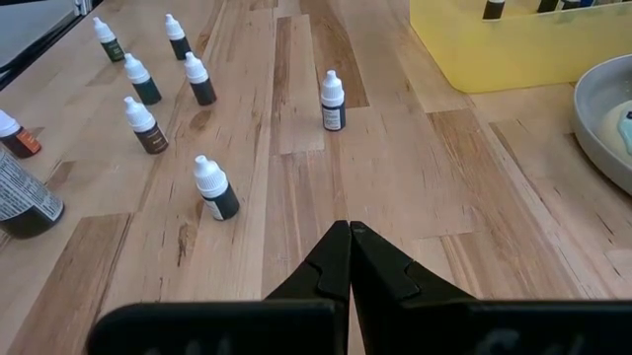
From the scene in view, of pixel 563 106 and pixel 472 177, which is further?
pixel 563 106

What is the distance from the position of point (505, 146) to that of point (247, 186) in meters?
0.192

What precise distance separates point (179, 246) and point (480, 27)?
0.263m

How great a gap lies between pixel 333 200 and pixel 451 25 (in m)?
0.180

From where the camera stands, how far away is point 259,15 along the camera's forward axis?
18.20 inches

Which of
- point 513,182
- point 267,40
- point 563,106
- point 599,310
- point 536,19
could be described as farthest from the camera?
point 267,40

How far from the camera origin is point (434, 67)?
12.61 inches

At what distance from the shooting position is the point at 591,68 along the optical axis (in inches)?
10.73

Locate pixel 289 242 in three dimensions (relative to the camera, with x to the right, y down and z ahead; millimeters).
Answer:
(-16, 39, 197)

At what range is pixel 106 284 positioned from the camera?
0.187 meters

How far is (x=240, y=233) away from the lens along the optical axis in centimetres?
20.4

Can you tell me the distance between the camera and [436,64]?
324 mm

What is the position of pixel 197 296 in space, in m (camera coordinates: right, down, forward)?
(-0.066, 0.065, 0.178)

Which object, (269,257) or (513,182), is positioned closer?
(269,257)

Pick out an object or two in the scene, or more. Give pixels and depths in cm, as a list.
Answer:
- food coloring bottles (332, 102): 24.8 cm
- worktop (295, 108): 29.3 cm
- yellow tray (513, 49): 25.3 cm

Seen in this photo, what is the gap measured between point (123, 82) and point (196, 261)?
0.268 meters

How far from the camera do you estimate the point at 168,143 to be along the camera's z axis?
10.72 inches

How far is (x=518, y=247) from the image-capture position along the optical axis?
0.597 ft
